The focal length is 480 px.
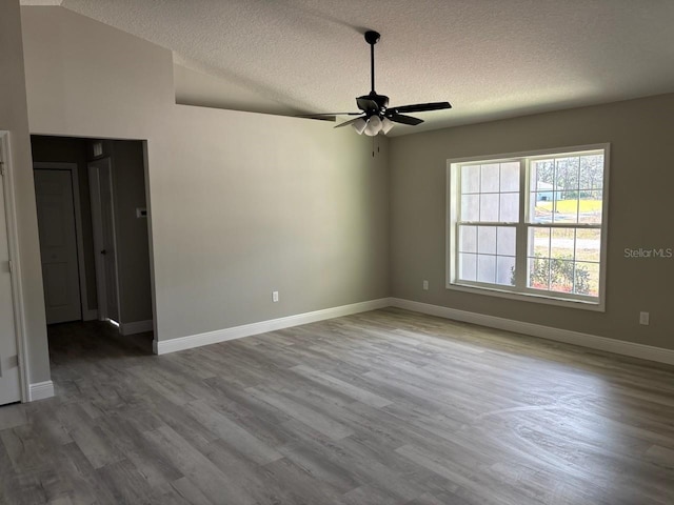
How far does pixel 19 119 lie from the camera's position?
12.1 feet

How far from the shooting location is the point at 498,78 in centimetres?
440

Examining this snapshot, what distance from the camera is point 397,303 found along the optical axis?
7.12 m

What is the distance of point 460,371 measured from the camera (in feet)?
14.2

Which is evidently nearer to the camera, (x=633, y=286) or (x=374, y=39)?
(x=374, y=39)

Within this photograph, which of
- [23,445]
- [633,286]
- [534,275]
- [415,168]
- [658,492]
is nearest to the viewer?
[658,492]

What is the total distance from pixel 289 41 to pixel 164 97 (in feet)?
4.80

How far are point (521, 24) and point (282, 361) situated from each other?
3549 mm

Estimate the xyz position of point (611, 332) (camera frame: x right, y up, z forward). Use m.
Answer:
(2.79, -0.82, 4.84)

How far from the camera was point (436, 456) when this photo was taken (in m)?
2.90

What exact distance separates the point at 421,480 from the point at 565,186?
381 cm

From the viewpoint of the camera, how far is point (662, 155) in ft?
14.4

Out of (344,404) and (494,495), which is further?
(344,404)

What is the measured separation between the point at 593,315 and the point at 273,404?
3.45 metres

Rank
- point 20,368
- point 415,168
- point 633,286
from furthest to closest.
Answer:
point 415,168 > point 633,286 > point 20,368

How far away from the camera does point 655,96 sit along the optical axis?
4375 millimetres

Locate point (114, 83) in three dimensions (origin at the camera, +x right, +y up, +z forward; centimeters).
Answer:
(-213, 162, 455)

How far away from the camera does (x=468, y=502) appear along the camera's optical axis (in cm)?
244

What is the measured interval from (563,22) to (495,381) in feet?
9.29

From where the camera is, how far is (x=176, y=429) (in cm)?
330

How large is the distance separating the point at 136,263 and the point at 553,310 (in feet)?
16.4

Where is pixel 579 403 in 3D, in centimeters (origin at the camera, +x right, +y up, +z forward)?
(184, -115, 361)

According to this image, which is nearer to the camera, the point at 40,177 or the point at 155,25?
the point at 155,25
